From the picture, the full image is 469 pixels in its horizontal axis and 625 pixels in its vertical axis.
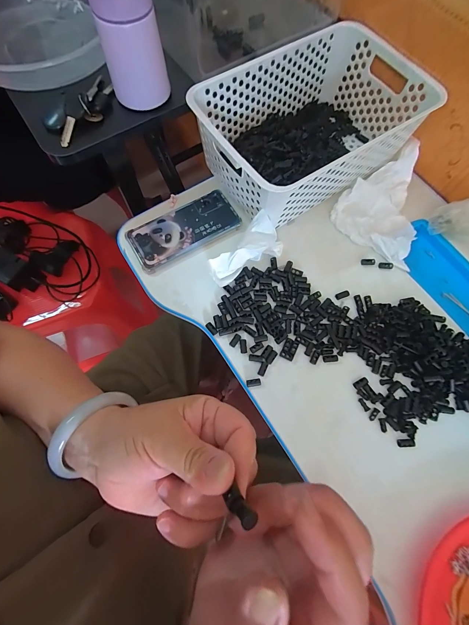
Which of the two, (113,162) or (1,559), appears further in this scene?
(113,162)

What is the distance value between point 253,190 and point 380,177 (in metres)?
0.239

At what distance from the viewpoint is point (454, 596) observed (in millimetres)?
307

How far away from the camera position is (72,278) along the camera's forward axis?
60.4 cm

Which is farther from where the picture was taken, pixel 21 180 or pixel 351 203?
pixel 21 180

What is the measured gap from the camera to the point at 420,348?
37.0 cm

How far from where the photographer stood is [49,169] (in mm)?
649

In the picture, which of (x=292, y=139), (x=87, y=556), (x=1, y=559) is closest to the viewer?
(x=1, y=559)

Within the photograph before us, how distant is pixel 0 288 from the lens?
1.869 feet

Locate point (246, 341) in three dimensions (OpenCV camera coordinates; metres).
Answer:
(0.016, 0.040, 0.377)

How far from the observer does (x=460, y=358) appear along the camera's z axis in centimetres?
37.0

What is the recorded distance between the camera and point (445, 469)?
34.6 centimetres

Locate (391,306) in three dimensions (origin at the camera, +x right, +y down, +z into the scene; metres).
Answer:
(0.219, -0.008, 0.395)

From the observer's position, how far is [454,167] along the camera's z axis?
44.6cm

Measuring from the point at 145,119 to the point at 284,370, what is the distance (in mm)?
385

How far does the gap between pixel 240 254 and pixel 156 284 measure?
0.131 meters

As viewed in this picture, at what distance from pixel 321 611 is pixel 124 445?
0.406 feet

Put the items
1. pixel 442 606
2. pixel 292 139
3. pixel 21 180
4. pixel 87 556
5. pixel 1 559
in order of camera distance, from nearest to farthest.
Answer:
pixel 1 559
pixel 87 556
pixel 442 606
pixel 292 139
pixel 21 180

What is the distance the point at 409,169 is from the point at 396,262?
0.548ft

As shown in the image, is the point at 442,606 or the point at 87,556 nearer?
the point at 87,556

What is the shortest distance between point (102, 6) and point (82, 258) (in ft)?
1.406

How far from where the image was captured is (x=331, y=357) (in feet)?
1.233

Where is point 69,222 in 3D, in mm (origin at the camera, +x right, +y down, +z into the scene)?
(-403, -220, 675)
